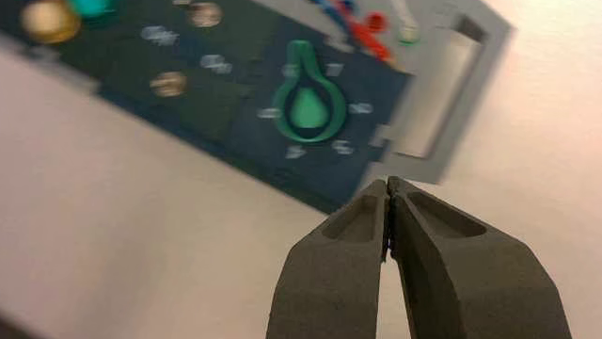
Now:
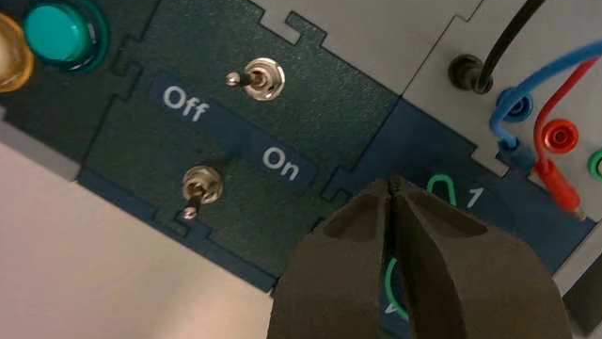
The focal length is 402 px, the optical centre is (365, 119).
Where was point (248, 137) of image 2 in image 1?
[198, 50]
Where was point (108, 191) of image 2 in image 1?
[115, 97]
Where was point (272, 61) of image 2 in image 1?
[211, 4]
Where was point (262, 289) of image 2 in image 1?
[210, 152]
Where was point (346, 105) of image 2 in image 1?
[252, 23]
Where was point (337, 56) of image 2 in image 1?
out of view
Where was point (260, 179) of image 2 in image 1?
[205, 75]
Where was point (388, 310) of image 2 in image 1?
[291, 154]
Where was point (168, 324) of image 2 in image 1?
[156, 261]
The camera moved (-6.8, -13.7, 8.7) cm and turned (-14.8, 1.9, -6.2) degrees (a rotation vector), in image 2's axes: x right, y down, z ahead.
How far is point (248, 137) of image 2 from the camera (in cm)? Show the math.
Same point in image 1: (198, 50)
Lens distortion: small
Corrected for the turn = (198, 50) rotated by (14.8, -1.9, 6.2) degrees = (181, -88)
Shift in y = -88 − 137 = -225 px
Pixels from centre = -88 − 119 = -207 px
Depth = (focal length × move down − pixels from centre × move ahead) ÷ shift = (402 × (-13.7) − (-207) × 8.7) ÷ (-225) = (-5507.4 − (-1800.9)) ÷ (-225) = -3706.5 ÷ (-225) = 16.5 cm
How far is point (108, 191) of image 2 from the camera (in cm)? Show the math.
Same point in image 1: (115, 97)
Lens distortion: small
Corrected for the turn = (115, 97) rotated by (14.8, -1.9, 6.2) degrees = (90, -43)
Shift in y = -43 − 191 = -234 px
Pixels from centre = -43 − 119 = -162 px
Depth = (focal length × move down − pixels from centre × move ahead) ÷ shift = (402 × (-13.7) − (-162) × 8.7) ÷ (-234) = (-5507.4 − (-1409.4)) ÷ (-234) = -4098 ÷ (-234) = 17.5 cm
